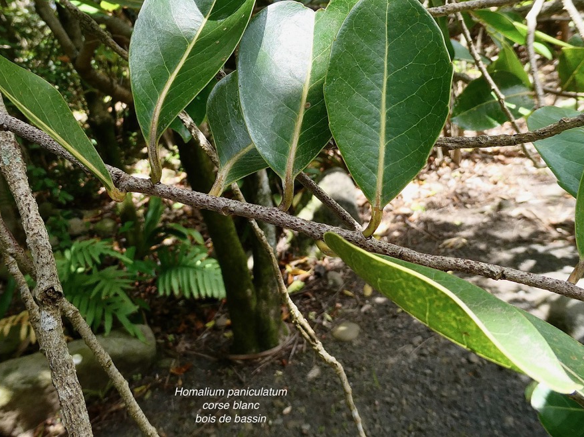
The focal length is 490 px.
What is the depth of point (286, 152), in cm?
32.3
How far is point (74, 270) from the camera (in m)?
1.465
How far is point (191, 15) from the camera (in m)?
0.324
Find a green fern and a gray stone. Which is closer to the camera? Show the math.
Green fern: at (99, 283), depth ≈ 140.7 cm
Gray stone: at (34, 388), depth ≈ 115.3 cm
Comparison: 115.3 < 140.7
Closer to the camera: gray stone
